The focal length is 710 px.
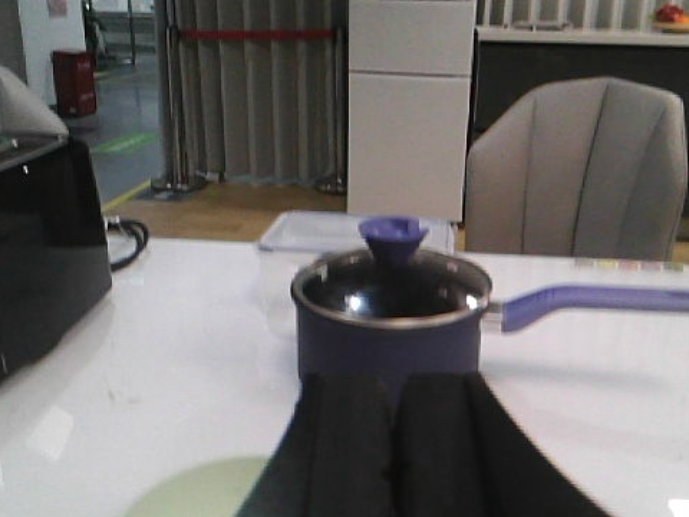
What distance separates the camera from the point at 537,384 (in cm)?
62.5

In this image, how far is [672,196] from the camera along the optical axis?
1.353 m

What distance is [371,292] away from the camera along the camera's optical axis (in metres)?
0.575

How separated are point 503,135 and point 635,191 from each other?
12.37 inches

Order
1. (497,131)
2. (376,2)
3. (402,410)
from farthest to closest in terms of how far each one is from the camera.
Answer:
(376,2), (497,131), (402,410)

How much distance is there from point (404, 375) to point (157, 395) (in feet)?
0.703

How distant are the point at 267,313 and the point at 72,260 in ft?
0.652

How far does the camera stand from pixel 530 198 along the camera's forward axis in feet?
5.337

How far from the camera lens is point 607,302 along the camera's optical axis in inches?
21.96

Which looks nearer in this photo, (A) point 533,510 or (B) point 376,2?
(A) point 533,510

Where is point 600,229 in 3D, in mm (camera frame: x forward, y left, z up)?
(1552, -571, 65)

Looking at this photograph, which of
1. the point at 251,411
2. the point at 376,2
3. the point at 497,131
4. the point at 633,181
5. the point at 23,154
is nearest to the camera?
the point at 251,411

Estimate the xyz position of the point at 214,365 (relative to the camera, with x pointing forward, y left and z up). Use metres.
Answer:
(0.658, 0.118, -0.098)

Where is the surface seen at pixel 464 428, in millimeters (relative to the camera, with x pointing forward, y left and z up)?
(102, -17, -24)

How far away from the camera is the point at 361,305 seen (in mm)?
561

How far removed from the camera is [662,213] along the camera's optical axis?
1.364 meters

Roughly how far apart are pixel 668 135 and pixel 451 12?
200.5 cm

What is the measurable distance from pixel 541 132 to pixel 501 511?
1614mm

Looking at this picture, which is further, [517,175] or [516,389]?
[517,175]

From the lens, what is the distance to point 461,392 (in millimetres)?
111

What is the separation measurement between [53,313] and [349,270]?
27.9 cm

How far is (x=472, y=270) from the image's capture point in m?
0.620

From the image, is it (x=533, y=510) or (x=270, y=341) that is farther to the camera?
(x=270, y=341)
